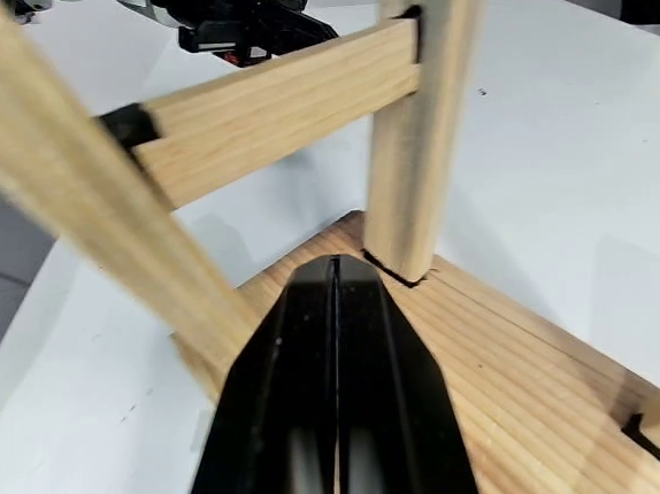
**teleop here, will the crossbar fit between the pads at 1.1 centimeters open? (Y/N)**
N

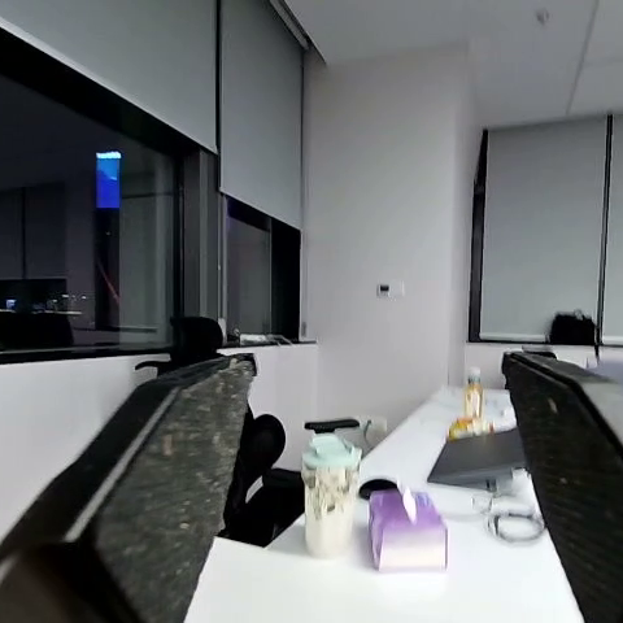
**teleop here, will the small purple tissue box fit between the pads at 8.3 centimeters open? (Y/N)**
N

